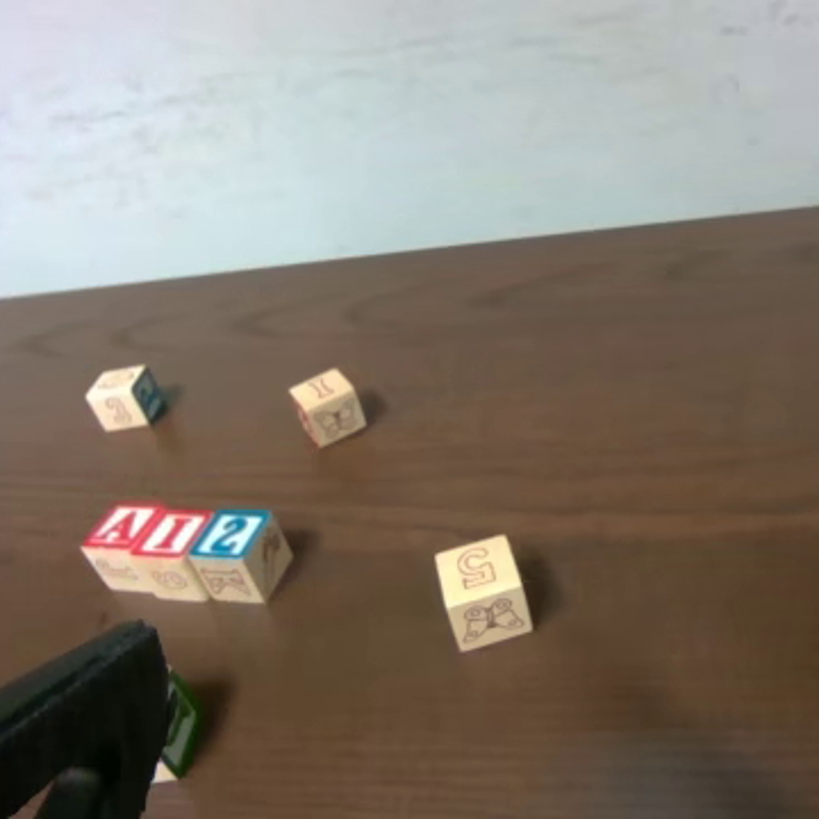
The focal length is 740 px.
Would it be wrong to say the red-edged block @ [160, 556] is in the left half of the picture?
Answer: No
Should a person facing the camera turn right to look at the red-edged block @ [160, 556]?
Answer: Yes
If the photo were rotated 90 degrees clockwise, which would be further left: the red-edged block @ [160, 556] or the butterfly block @ [326, 399]?
Answer: The red-edged block
